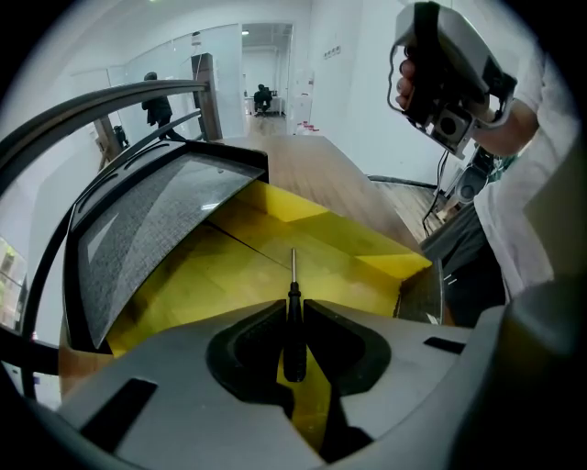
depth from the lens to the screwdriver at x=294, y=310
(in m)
The depth is 0.102 m.
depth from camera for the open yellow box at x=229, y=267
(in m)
I'd estimate 0.132 m.
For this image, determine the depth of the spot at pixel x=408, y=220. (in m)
I'd estimate 1.431 m.
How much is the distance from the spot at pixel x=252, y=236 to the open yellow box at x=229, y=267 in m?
Roughly 0.044 m in a straight line.
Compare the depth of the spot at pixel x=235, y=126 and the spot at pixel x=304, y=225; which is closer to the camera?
The spot at pixel x=304, y=225, I think.
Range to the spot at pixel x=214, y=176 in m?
Depth: 0.123 m.
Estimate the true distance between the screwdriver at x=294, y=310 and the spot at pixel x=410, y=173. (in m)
Approximately 2.882 m.
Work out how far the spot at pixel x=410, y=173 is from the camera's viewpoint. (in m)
1.871 m from the camera.
